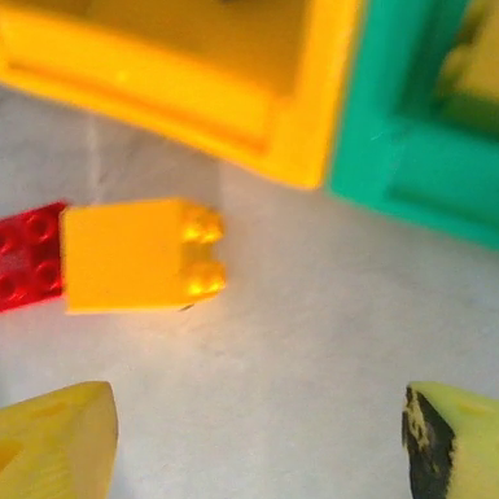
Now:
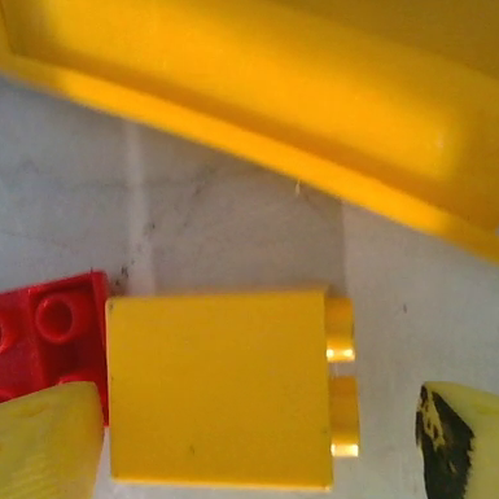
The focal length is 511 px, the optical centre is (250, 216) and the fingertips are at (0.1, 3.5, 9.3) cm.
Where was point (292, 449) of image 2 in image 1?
[159, 286]
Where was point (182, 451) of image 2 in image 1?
[101, 292]
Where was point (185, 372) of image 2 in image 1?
[103, 248]
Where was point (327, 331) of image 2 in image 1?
[182, 220]
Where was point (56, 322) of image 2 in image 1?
[37, 230]
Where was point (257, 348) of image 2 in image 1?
[142, 232]
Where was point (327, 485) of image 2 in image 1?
[178, 304]
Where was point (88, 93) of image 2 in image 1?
[57, 94]
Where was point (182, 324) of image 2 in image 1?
[101, 221]
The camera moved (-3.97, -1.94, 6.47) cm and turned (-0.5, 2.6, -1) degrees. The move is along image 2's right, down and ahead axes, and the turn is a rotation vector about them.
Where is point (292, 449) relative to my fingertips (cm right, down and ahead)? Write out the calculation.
In image 1: (159, 286)
Lens distortion: small
Corrected for the turn = (159, 286) rotated by (0.5, -2.6, 1) degrees = (134, 280)
Disparity in y = 280 - 449 = -169 px
Pixels from centre = 280 - 216 = 64 px
Depth = (focal length * move down - pixels from centre * move ahead) / disparity = (511 * (-1.94) - 64 * 6.47) / (-169) = (-991.34 - 414.08) / (-169) = -1405.42 / (-169) = 8.3 cm
Right of the camera = (x - centre x) * depth / focal length = (292 - 250) * 8.3 / 511 = 0.7 cm
Down from the camera = (y - centre y) * depth / focal length = (449 - 216) * 8.3 / 511 = 3.8 cm
From the fingertips = (right, down, depth) - fingertips = (0.7, 3.8, 8.3) - (0.1, 3.5, 9.3) = (0.6, 0.3, -1.0) cm
Would the fingertips close on that exact spot? yes
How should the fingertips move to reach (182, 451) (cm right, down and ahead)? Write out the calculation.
In image 1: (101, 292)
Lens distortion: small
Corrected for the turn = (101, 292) rotated by (0.5, -2.6, 1) degrees = (74, 286)
Disparity in y = 286 - 451 = -165 px
Pixels from centre = 286 - 216 = 70 px
Depth = (focal length * move down - pixels from centre * move ahead) / disparity = (511 * (-1.94) - 70 * 6.47) / (-165) = (-991.34 - 452.9) / (-165) = -1444.24 / (-165) = 8.8 cm
Right of the camera = (x - centre x) * depth / focal length = (182 - 250) * 8.8 / 511 = -1.2 cm
Down from the camera = (y - centre y) * depth / focal length = (451 - 216) * 8.8 / 511 = 4.0 cm
From the fingertips = (right, down, depth) - fingertips = (-1.2, 4.0, 8.8) - (0.1, 3.5, 9.3) = (-1.3, 0.5, -0.5) cm
Would the fingertips close on that exact spot? yes
